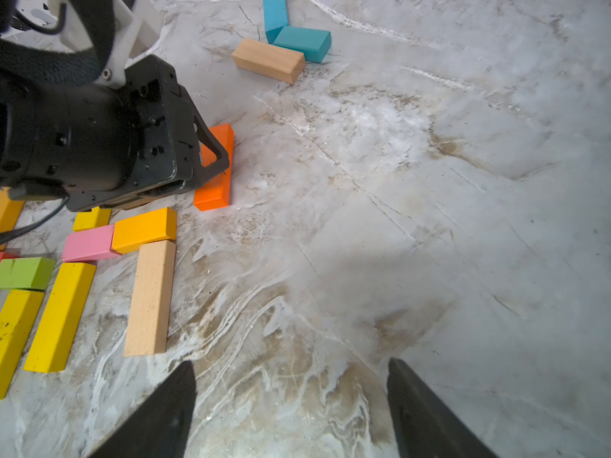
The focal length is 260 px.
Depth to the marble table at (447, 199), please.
Somewhere near 207 millimetres.
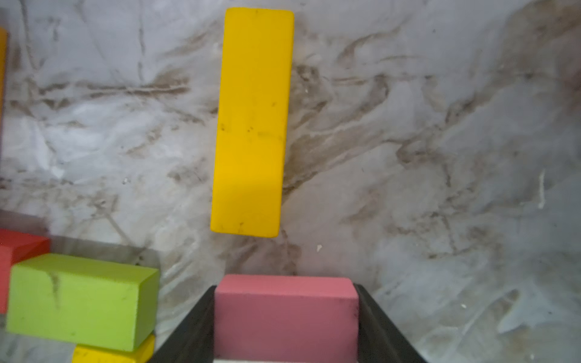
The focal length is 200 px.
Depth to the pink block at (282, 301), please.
Somewhere near 80 millimetres.
